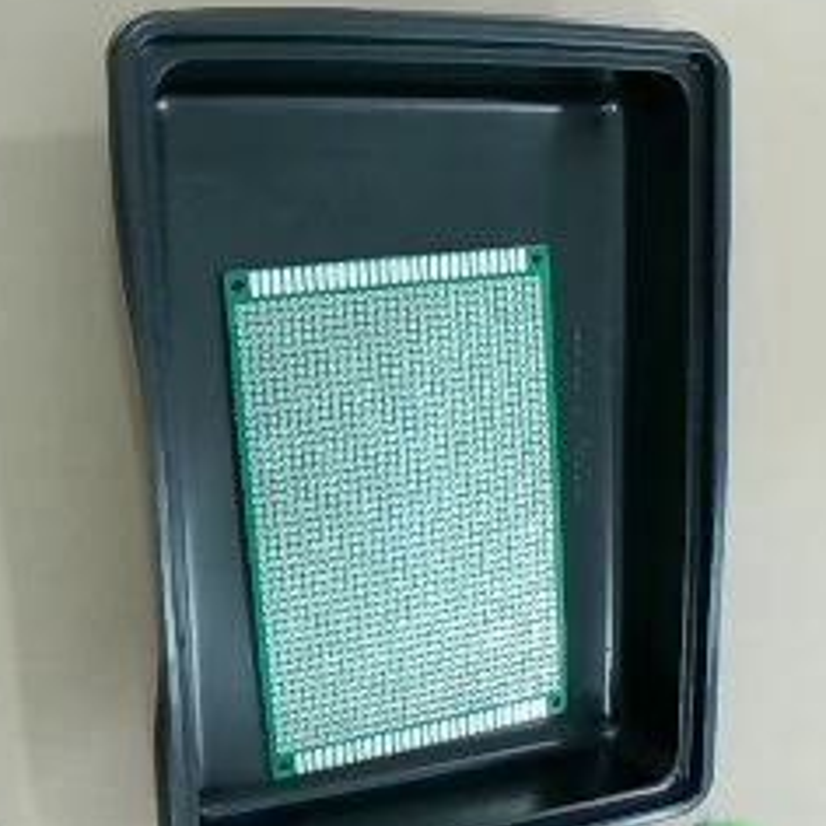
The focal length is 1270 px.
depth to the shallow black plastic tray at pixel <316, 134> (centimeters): 27
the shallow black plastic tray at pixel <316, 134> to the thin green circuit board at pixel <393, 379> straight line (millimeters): 58
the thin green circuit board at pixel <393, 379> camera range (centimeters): 29
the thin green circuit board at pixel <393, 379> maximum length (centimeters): 12
